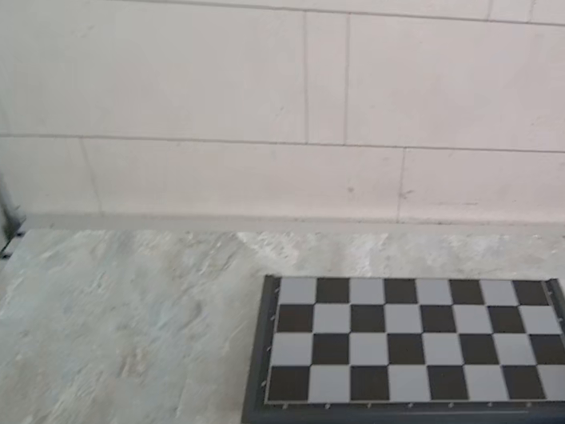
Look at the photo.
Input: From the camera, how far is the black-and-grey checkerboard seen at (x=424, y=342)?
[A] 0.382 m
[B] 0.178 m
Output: [A] 0.382 m
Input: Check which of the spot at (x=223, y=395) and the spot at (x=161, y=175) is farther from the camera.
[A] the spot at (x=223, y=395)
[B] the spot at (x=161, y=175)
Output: [B] the spot at (x=161, y=175)
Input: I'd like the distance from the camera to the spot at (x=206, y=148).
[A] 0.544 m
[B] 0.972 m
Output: [A] 0.544 m
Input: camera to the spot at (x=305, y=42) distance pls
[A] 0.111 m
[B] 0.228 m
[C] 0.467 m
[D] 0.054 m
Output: [C] 0.467 m
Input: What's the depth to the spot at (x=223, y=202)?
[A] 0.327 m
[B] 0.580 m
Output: [B] 0.580 m
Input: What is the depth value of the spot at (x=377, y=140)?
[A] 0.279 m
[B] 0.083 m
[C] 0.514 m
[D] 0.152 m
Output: [C] 0.514 m
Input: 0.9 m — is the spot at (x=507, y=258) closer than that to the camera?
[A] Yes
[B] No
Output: [A] Yes
